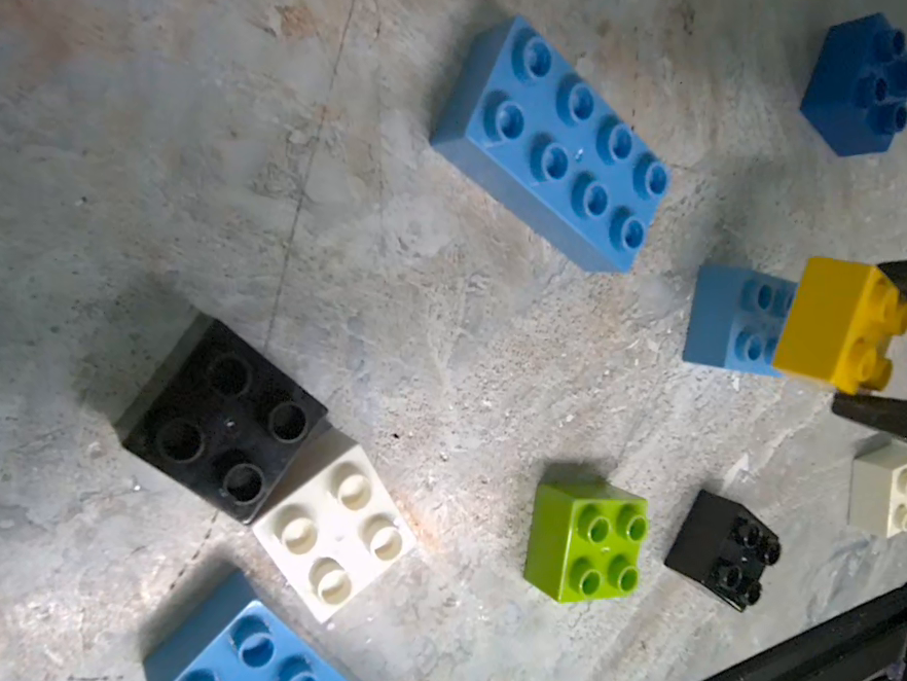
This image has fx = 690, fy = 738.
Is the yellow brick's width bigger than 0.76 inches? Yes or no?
Yes
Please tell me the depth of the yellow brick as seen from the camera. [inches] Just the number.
8.2
